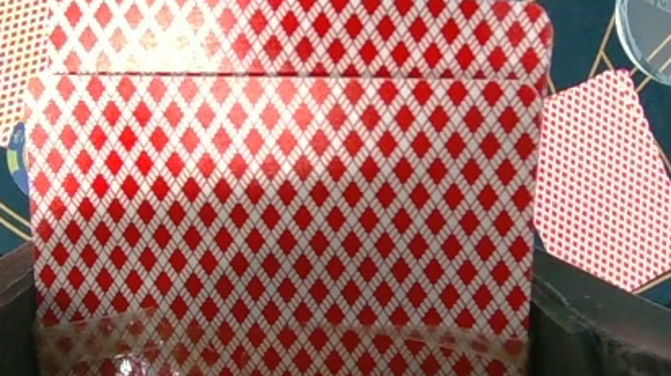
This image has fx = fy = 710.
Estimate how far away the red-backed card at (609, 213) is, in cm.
30.4
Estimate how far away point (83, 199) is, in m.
0.088
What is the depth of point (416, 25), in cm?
8.7
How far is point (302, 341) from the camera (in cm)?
8.8
